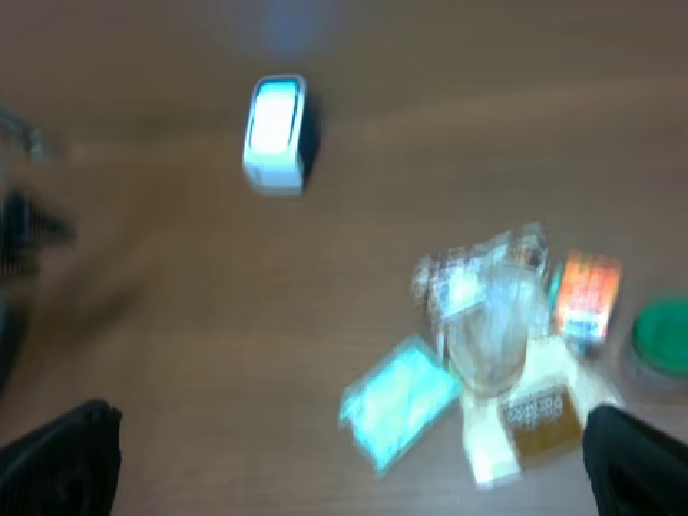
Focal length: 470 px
- From the camera, how far is the spot at (202, 166)?
- 793 mm.
- Distance of the spot at (263, 277) from the lens?
- 650 mm.
- Estimate the camera's range to the spot at (294, 45).
- 693 mm.
- The spot at (37, 48) is how far from the camera?
- 832 mm.
- Using depth, how far is the spot at (209, 476) from the spot at (37, 48)?
- 785 mm.
